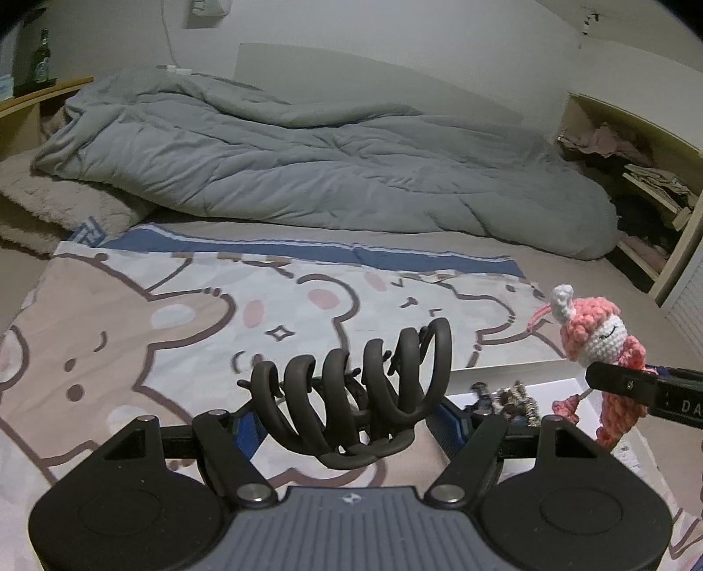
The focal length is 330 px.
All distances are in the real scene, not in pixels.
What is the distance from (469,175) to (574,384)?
0.621m

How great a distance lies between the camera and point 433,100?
100.9cm

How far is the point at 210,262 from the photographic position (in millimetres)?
476

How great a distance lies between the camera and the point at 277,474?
11.13 inches

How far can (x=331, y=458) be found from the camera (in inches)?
4.41

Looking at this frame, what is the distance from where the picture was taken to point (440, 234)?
773 mm

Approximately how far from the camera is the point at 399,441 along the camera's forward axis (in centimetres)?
12.0

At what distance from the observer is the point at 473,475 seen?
66 millimetres

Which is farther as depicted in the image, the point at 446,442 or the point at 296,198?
the point at 296,198

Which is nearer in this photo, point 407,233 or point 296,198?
point 296,198

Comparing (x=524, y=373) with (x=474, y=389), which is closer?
(x=474, y=389)

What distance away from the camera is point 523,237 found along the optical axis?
33.09 inches

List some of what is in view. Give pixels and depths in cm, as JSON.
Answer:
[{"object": "small trinkets", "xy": [505, 395], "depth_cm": 33.3}, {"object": "cartoon blanket", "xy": [153, 316], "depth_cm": 39.1}]

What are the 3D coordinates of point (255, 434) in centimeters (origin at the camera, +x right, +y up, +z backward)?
(-3.6, -4.4, -11.7)

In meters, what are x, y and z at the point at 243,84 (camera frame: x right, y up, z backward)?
(-0.350, 0.773, -0.825)

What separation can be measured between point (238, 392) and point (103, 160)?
0.523 metres

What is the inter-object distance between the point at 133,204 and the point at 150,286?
27.2cm

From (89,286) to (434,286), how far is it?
1.893ft
